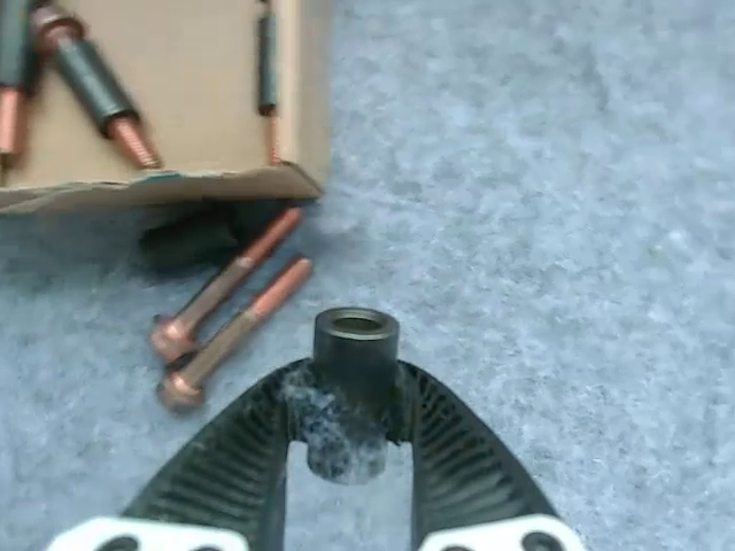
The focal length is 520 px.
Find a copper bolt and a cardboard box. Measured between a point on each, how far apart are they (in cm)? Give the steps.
Copper bolt: pixel (179, 390), depth ≈ 19.3 cm
Cardboard box: pixel (182, 56), depth ≈ 21.1 cm
Offset across the image ≈ 13.2 cm
Depth offset = 21.1 − 19.3 = 1.8 cm
Total distance = √(offset across the image² + depth offset²) = √(13.2² + 1.8²) = 13.3 cm
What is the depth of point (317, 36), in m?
0.183
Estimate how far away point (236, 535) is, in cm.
7.6
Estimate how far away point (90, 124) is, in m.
0.214
